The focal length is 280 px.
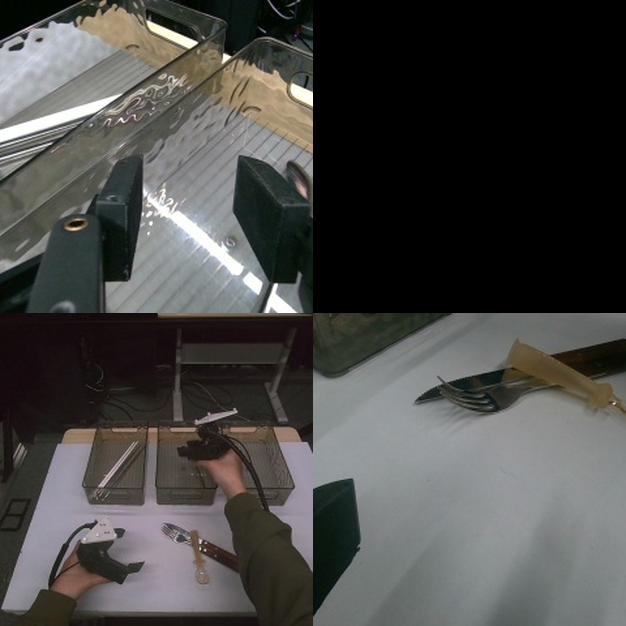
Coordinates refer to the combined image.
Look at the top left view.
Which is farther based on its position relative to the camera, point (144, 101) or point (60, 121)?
point (60, 121)

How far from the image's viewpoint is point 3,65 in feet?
0.924

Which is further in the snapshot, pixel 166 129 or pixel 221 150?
pixel 221 150

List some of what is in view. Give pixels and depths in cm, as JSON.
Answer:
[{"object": "sticks", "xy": [28, 133], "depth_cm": 28.7}]

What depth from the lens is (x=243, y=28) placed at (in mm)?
1204

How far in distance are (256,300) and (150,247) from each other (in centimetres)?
7.9

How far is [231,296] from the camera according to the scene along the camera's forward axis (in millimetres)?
182

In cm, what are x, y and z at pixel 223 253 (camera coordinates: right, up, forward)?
(4.7, -6.9, 19.9)

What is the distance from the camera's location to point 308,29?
140.2 centimetres

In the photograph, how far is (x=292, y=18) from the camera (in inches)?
52.14

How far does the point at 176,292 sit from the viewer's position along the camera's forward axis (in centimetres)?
18.9

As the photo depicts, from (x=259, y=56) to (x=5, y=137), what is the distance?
9.87 inches

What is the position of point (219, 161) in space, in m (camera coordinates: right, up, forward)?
(0.056, -0.004, 0.249)

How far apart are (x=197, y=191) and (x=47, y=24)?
0.225 metres

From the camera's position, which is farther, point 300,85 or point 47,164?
point 300,85

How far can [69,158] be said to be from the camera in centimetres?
19.2

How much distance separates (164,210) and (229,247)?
0.056 m

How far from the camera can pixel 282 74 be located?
9.22 inches
